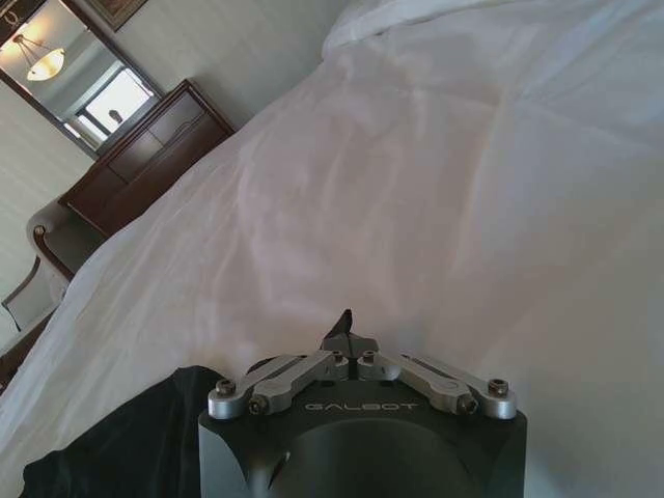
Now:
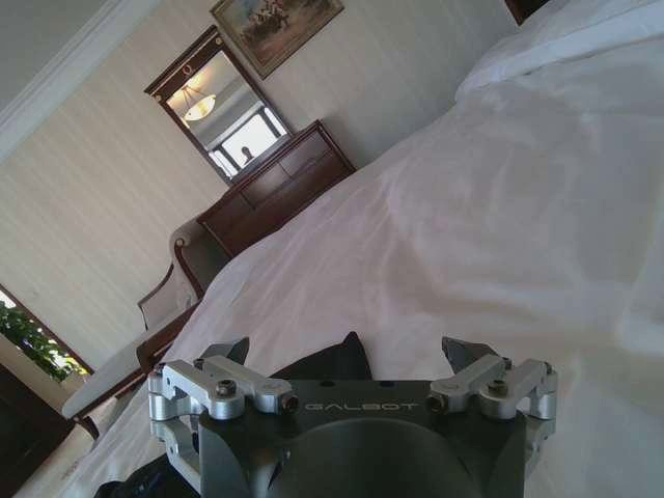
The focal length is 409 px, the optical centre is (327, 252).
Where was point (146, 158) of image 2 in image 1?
out of view
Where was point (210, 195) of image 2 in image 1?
[71, 172]
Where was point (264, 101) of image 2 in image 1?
[120, 57]
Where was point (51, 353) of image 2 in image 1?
out of view
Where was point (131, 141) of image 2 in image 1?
out of view
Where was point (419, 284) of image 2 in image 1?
[249, 302]
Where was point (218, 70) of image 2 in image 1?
[59, 17]
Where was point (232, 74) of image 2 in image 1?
[75, 25]
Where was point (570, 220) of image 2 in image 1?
[390, 225]
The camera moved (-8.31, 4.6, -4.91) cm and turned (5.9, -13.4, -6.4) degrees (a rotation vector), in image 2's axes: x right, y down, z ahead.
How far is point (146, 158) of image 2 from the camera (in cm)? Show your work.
Same point in image 1: out of view, so can't triangulate
Depth by eye ≈ 335.7 cm
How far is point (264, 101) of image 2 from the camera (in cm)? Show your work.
Same point in image 1: (120, 57)
Lens distortion: small
Without the rotation = (120, 57) rotated by (-5.9, 13.4, 6.4) degrees = (252, 105)
Disparity in x = 252 - 264 = -12 px
Pixels from centre = 252 - 327 = -75 px
Depth = (focal length × move right - pixels from centre × move ahead) / disparity = (409 × (-8.31) - (-75) × (-4.91)) / (-12) = (-3398.79 - 368.25) / (-12) = -3767.04 / (-12) = 313.9 cm
